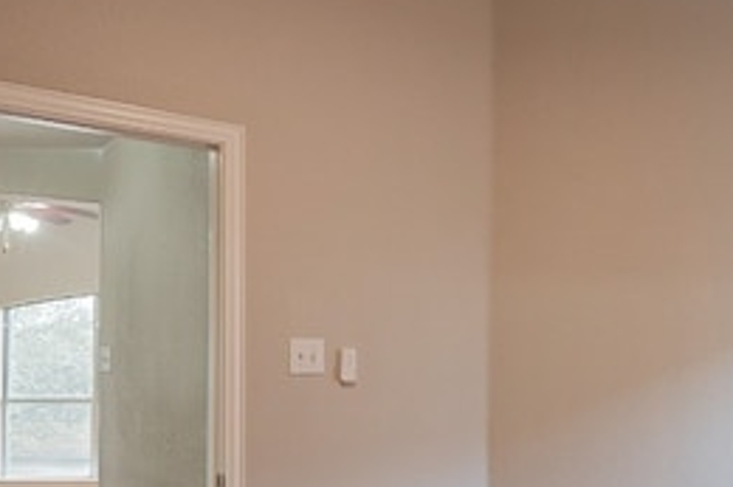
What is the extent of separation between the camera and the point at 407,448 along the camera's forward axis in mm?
3195

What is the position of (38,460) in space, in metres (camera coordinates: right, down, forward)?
(-3.24, 2.27, 9.60)

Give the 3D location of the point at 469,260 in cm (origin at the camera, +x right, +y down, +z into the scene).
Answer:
(41, 7, 342)

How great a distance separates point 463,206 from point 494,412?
818 mm

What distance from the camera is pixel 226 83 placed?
3.11m

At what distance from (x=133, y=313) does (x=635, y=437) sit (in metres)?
2.39

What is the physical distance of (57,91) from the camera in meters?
2.84

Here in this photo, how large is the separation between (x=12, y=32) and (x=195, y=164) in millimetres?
1023

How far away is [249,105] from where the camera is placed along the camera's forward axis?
313 cm

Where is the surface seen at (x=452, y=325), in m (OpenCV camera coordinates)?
(0.34, 0.32, 3.35)

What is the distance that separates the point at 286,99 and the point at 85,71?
0.61 metres

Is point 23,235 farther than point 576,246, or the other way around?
point 23,235

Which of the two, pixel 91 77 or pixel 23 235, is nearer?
pixel 91 77

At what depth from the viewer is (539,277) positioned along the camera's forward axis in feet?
11.1

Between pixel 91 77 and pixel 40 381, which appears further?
pixel 40 381

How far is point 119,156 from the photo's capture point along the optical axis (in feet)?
15.5

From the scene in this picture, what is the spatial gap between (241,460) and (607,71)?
6.62 ft

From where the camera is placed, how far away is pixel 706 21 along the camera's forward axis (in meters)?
3.38

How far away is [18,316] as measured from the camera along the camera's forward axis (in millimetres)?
9892

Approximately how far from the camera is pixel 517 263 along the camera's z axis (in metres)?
3.43

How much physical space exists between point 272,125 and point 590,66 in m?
1.26
